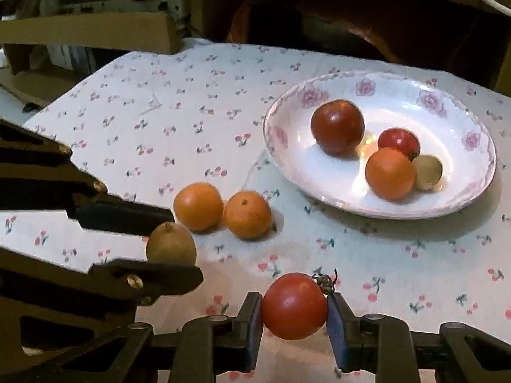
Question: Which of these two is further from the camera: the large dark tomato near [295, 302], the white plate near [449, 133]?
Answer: The white plate.

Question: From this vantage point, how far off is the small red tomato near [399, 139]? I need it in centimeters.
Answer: 26.0cm.

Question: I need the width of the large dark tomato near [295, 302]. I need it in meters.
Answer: 0.025m.

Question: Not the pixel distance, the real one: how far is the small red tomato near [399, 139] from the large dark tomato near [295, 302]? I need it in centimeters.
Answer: 17.4cm.

